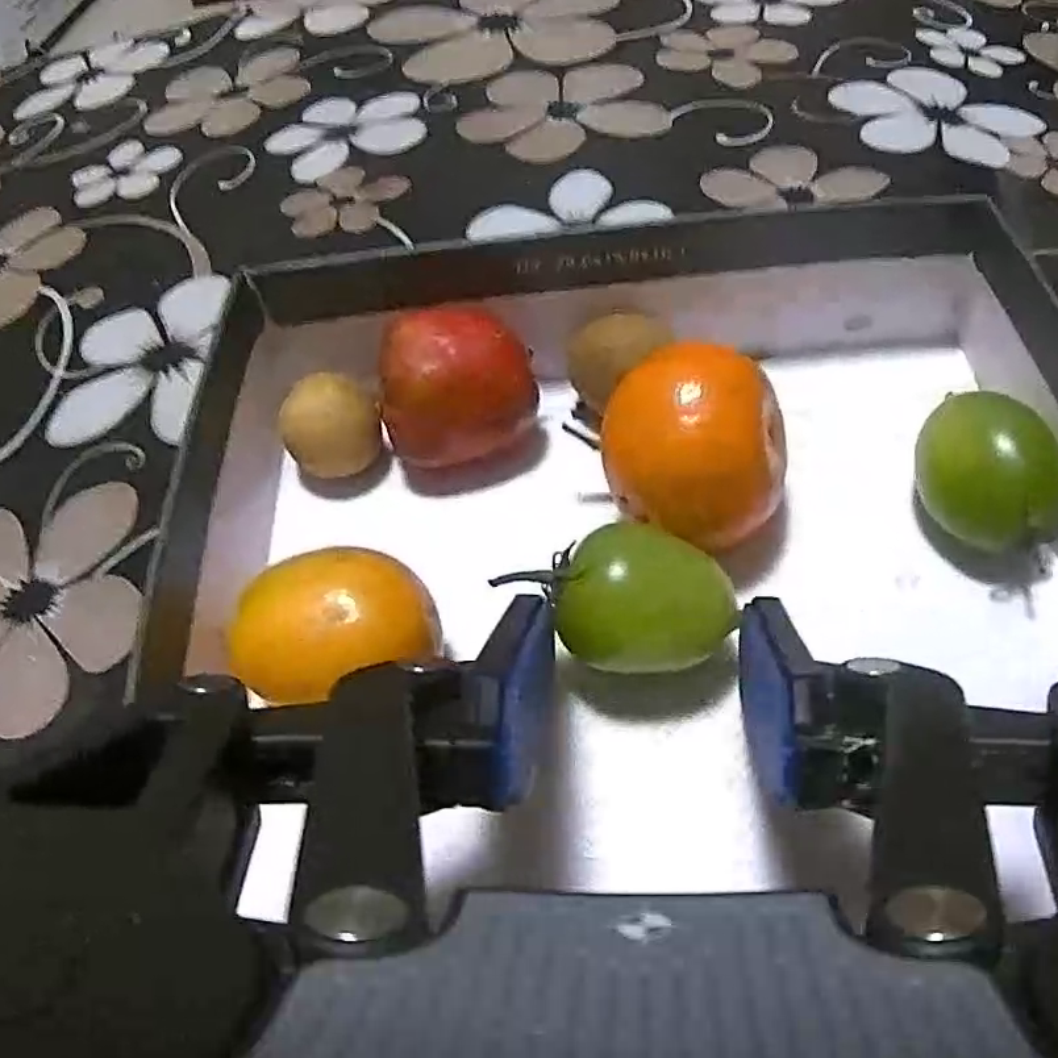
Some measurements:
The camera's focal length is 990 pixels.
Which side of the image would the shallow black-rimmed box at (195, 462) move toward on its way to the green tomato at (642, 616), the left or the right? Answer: right
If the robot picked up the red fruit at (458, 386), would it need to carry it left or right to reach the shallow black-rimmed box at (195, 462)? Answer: left
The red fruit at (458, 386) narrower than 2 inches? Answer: yes
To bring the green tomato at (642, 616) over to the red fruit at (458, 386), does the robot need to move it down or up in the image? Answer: up
